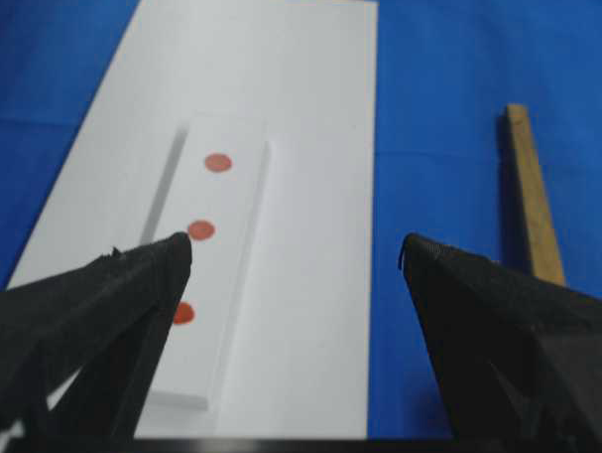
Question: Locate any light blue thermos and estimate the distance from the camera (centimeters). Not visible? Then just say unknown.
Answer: unknown

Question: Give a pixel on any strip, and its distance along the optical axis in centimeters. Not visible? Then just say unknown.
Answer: 232,289, 37.0 centimeters

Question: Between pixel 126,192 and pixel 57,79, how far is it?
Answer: Just about 14.5 centimeters.

